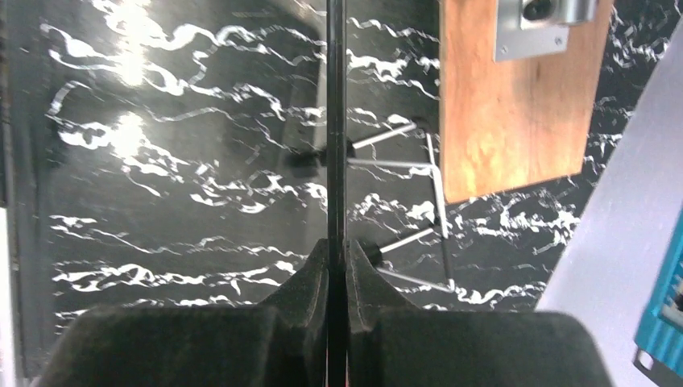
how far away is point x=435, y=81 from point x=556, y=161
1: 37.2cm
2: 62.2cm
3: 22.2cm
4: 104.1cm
3
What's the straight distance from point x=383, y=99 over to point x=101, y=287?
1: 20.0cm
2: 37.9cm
2
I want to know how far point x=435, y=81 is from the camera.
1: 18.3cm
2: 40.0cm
2
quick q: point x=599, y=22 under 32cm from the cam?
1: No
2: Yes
1
